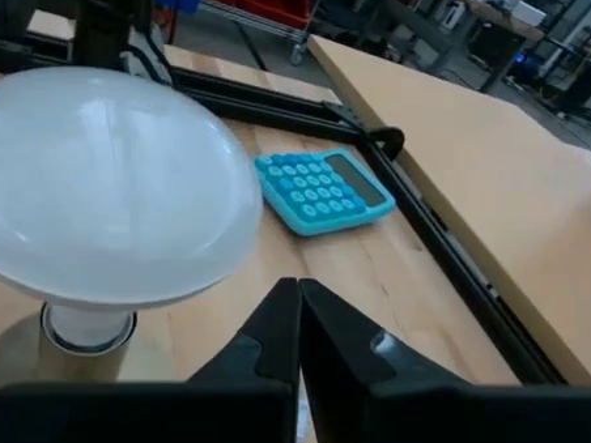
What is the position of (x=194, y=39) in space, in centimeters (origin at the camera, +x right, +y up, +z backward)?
(-66.2, 118.0, -268.7)

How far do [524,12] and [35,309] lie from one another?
134.98 inches

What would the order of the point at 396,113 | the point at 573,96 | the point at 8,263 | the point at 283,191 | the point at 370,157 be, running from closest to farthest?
the point at 8,263 → the point at 283,191 → the point at 370,157 → the point at 396,113 → the point at 573,96

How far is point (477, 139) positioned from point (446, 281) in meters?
0.489

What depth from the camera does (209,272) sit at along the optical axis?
0.121m

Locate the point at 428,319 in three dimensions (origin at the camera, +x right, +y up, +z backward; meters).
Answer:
(0.121, -0.090, -0.403)

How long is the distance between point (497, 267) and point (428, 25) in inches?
122.52

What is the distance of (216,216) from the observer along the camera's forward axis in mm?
124

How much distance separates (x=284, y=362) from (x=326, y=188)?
39.2 centimetres

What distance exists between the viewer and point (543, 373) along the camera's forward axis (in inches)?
15.59

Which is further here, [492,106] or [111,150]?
[492,106]

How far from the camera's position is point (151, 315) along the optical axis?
0.908ft

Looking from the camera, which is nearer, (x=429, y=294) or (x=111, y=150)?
(x=111, y=150)

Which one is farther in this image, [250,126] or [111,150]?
[250,126]

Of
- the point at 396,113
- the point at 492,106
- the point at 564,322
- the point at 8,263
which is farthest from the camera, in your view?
the point at 492,106

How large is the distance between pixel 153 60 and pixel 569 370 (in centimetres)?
53.4

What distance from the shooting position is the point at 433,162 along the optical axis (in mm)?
663

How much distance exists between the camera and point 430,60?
344.0 cm

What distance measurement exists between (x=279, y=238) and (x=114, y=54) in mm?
259

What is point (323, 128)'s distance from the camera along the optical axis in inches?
22.81

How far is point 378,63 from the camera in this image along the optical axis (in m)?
0.967

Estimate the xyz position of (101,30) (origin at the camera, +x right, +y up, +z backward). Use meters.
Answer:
(-0.194, 0.191, -0.404)

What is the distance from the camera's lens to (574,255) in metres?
0.632
